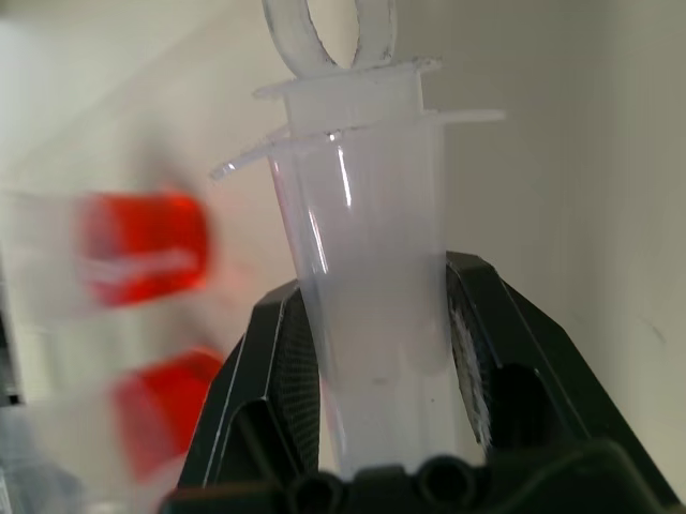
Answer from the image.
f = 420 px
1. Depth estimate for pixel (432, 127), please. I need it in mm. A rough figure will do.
77mm
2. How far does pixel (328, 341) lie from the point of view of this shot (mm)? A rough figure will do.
90mm
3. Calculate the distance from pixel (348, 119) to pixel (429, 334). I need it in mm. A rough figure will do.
47mm
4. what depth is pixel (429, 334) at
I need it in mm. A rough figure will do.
90mm
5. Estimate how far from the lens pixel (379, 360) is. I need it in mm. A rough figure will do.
91mm
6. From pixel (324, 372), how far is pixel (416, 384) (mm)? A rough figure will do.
21mm
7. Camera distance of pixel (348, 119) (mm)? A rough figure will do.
77mm
